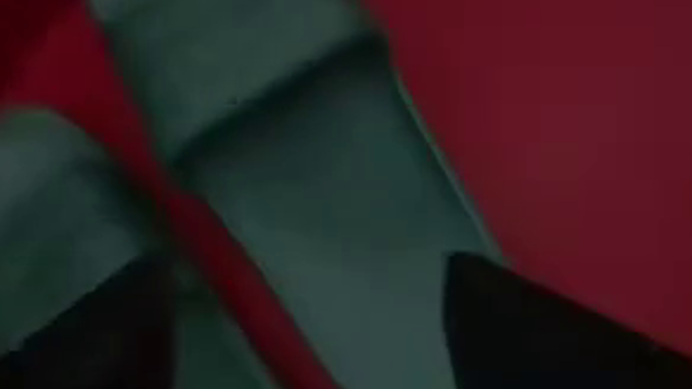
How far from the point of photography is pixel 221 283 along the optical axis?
0.303 m

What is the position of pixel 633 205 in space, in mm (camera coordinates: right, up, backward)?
(103, -3, -295)

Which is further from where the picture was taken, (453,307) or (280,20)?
(280,20)

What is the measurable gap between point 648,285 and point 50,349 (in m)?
0.256

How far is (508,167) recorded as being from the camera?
0.307 meters

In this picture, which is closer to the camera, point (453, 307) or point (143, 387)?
point (143, 387)

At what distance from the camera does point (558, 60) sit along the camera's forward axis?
310 mm

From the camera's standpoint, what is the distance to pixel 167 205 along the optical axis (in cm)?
31.1

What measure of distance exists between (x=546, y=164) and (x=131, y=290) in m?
0.240

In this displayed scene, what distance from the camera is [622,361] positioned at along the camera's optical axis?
0.249ft

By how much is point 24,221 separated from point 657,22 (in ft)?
0.834

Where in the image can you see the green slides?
[285,152]

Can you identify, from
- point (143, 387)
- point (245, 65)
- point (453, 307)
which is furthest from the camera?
point (245, 65)

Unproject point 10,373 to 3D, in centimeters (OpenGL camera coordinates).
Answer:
(-3.0, -1.6, -6.6)

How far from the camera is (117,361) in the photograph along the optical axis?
71 mm

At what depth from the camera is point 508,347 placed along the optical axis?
88 millimetres

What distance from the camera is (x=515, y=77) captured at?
311mm

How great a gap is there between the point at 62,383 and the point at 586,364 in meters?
0.048
